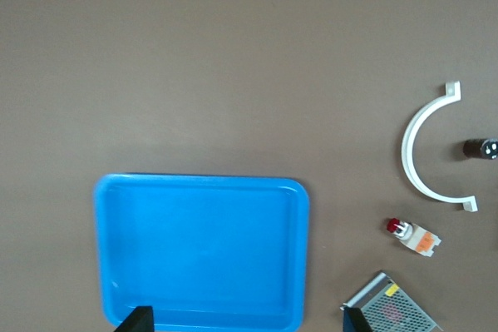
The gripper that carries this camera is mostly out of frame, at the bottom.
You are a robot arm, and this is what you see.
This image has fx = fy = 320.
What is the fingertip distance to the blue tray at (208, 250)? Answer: approximately 15.2 inches
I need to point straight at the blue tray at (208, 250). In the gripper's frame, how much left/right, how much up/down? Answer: 3.6 inches to the left; 1.9 inches down
